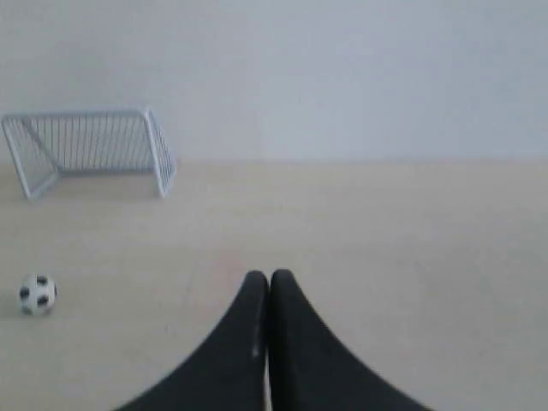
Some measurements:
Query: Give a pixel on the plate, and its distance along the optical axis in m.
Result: I don't see any plate in this image.
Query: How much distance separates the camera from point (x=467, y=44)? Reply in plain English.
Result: 0.587 m, roughly.
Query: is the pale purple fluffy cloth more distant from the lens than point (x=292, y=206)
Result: There isn't a pale purple fluffy cloth in this view.
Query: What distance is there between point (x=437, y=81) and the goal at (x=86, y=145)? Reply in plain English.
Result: roughly 0.541 m
